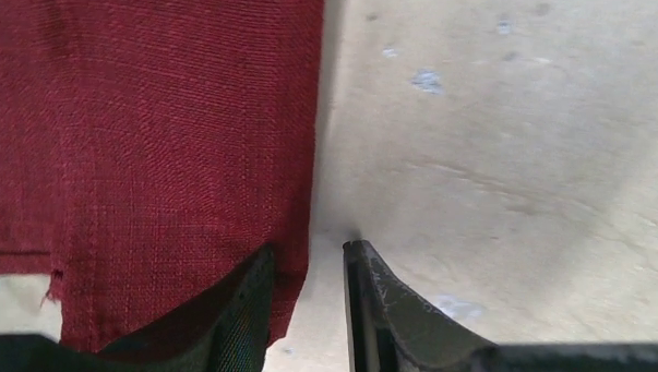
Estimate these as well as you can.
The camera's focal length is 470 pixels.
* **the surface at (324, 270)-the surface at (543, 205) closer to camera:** the surface at (543, 205)
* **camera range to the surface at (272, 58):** 12 cm
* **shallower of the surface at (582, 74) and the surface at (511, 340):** the surface at (582, 74)
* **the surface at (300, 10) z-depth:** 11 cm
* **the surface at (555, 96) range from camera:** 12 cm
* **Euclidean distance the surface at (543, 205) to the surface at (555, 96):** 3 cm
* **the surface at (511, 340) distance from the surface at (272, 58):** 13 cm
